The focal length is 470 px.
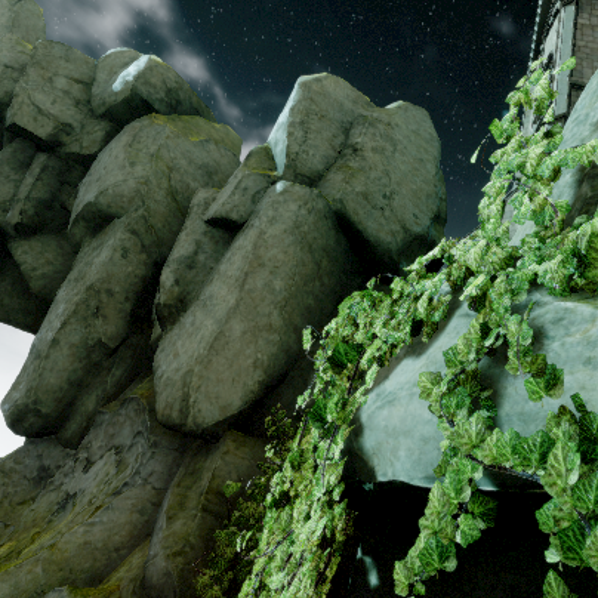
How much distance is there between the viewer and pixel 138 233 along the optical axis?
10.4m

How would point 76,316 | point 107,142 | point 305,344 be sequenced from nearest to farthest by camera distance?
point 305,344
point 76,316
point 107,142

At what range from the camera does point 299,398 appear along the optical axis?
465 cm

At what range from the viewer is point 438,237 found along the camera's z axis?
1146 cm

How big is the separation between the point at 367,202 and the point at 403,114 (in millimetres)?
3546

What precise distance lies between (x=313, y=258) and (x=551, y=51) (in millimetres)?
17770

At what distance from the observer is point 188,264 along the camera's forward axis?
9.61 meters

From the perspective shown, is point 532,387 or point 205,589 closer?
point 532,387

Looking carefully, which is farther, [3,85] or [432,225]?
[3,85]

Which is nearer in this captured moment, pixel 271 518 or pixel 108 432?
pixel 271 518

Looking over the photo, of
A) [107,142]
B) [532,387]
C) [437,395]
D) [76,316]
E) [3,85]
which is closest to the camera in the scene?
[532,387]

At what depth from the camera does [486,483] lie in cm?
212

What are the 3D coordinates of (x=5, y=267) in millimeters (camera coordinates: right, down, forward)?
(-7804, -876, 13630)

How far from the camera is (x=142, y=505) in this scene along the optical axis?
7867mm

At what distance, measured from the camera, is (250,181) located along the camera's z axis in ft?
31.6

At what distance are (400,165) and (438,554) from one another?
10006 mm

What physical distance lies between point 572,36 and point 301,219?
1558 cm

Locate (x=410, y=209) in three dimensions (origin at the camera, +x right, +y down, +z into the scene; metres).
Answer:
(2.55, -2.02, 10.41)

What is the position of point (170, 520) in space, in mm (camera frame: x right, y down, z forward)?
(-1750, 3092, 6890)

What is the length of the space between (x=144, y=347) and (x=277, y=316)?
3.67m

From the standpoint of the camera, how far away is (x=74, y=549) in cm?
744

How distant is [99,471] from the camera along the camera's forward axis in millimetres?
8775

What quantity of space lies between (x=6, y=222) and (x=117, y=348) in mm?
5229
